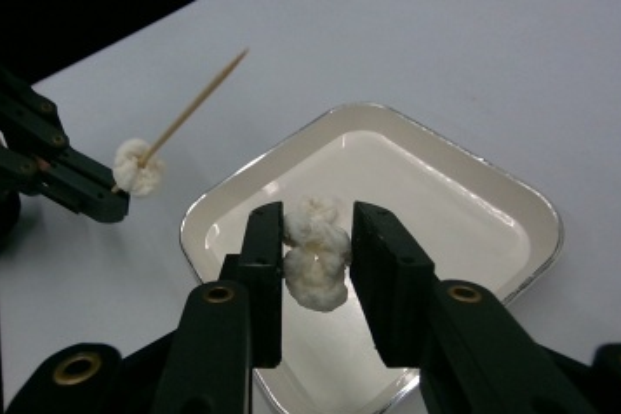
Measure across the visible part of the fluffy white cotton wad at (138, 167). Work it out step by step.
Actual size ≈ 2.4 cm
Endpoints: (138, 140), (138, 195)
Size in the image = 195 - 140 = 55 px
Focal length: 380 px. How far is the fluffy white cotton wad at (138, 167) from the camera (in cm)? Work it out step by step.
Depth = focal length · actual size / size in the image = 380 · 2.4 / 55 = 16.6 cm
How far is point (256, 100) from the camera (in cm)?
31.0
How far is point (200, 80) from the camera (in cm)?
35.4
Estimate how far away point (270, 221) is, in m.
0.095
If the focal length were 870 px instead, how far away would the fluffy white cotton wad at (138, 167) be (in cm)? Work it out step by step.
Depth = focal length · actual size / size in the image = 870 · 2.4 / 55 = 38.0 cm
